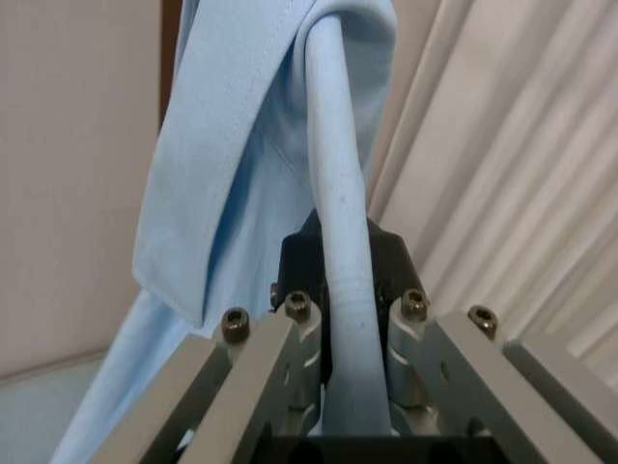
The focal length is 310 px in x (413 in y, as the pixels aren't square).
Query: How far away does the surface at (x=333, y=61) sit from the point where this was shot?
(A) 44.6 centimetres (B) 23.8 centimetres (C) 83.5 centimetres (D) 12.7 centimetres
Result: (D)
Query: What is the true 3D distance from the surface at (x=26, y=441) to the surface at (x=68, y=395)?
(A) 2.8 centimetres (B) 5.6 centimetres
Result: (B)
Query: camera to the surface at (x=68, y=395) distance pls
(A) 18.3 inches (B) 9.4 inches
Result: (A)
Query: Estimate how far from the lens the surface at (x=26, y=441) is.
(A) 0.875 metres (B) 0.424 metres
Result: (B)
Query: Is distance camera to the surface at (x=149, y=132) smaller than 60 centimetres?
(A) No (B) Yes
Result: (B)
